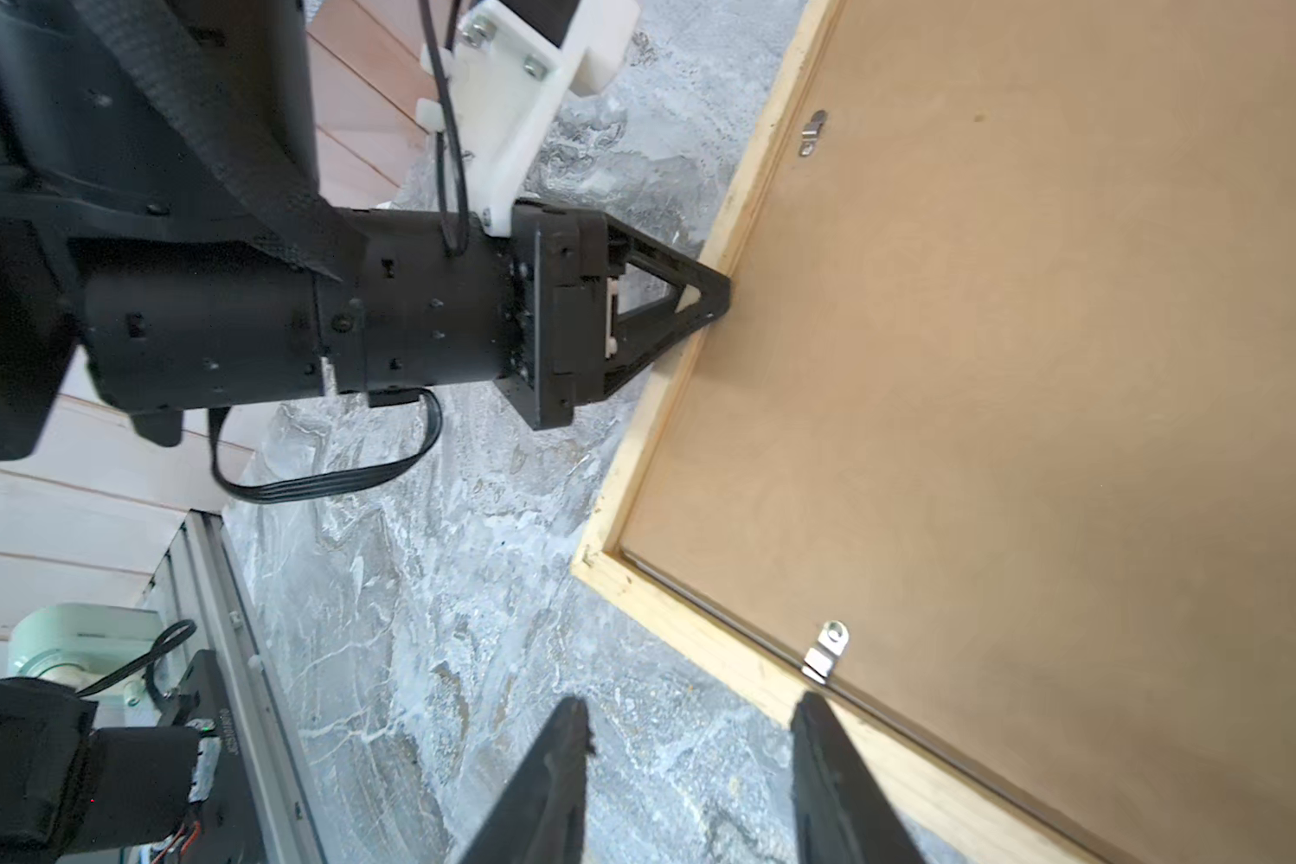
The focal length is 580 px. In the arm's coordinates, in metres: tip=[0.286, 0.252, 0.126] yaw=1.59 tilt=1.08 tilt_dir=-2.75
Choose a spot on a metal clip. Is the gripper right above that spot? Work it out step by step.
Metal clip: pixel (823, 656)
Going straight down, the gripper lands at: (888, 726)
Error right in the image ~ -0.019 m
Error up in the image ~ 0.020 m
Image right, in the arm's axes = (cos(yaw), sin(yaw)) = (cos(1.59), sin(1.59)) = (-0.019, 1.000)
Image up, in the arm's axes = (-sin(yaw), cos(yaw)) = (-1.000, -0.019)
Move = error right * image right + error up * image up = -0.019 * (-0.019, 1.000) + 0.020 * (-1.000, -0.019) = (-0.020, -0.019) m
Target = tip + move = (0.286, 0.252) + (-0.020, -0.019) = (0.266, 0.233) m
Length of the move = sqrt((-0.020)**2 + (-0.019)**2) = 0.028 m
Lined up (within 0.02 m)? 0.028 >= 0.02, so no
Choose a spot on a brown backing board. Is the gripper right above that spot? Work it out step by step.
Brown backing board: pixel (1117, 411)
Going straight down, the gripper lands at: (888, 726)
Error right in the image ~ 0.080 m
Error up in the image ~ 0.074 m
Image right, in the arm's axes = (cos(yaw), sin(yaw)) = (cos(1.59), sin(1.59)) = (-0.019, 1.000)
Image up, in the arm's axes = (-sin(yaw), cos(yaw)) = (-1.000, -0.019)
Move = error right * image right + error up * image up = 0.080 * (-0.019, 1.000) + 0.074 * (-1.000, -0.019) = (-0.076, 0.079) m
Target = tip + move = (0.286, 0.252) + (-0.076, 0.079) = (0.210, 0.331) m
Length of the move = sqrt((-0.076)**2 + 0.079**2) = 0.110 m
Lined up (within 0.02 m)? 0.110 >= 0.02, so no
